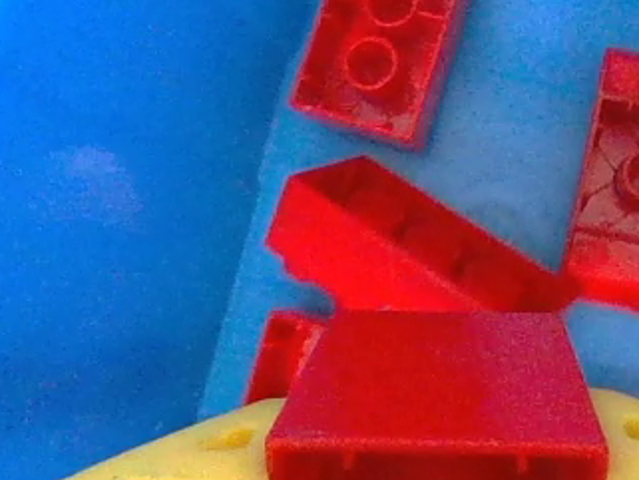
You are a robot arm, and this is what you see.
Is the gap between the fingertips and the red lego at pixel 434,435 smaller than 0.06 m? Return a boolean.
true

